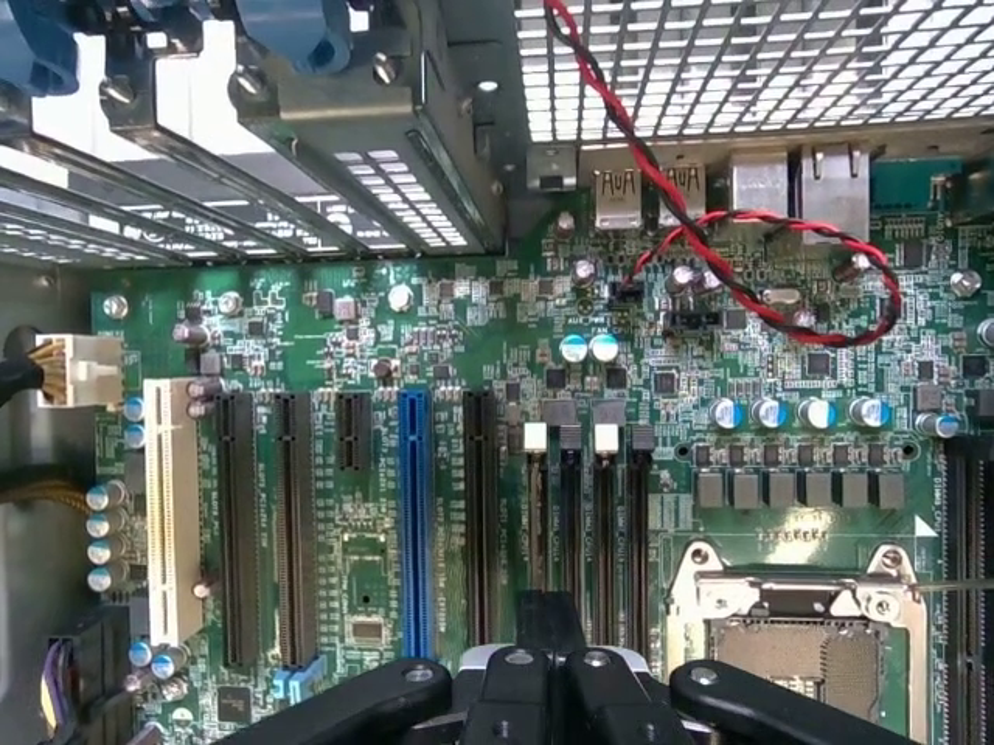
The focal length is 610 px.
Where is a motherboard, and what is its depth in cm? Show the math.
Location: (353, 453)
Edge pixels: (98, 453), (948, 451)
Size in the image = √((948 - 98)² + (453 - 451)²) = 850 px
Physical size ≈ 27.5 cm
Depth = focal length · physical size / size in the image = 610 · 27.5 / 850 = 19.7 cm
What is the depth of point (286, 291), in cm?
20.3
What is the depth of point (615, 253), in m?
0.191
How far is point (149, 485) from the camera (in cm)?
19.2
